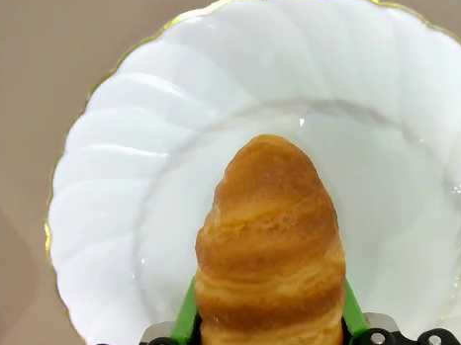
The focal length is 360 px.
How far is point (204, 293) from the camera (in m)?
0.112
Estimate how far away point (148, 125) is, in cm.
12.7
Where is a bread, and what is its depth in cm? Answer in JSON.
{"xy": [268, 255], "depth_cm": 10.5}
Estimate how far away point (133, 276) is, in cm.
15.0
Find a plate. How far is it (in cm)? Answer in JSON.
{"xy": [126, 165], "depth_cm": 13.3}
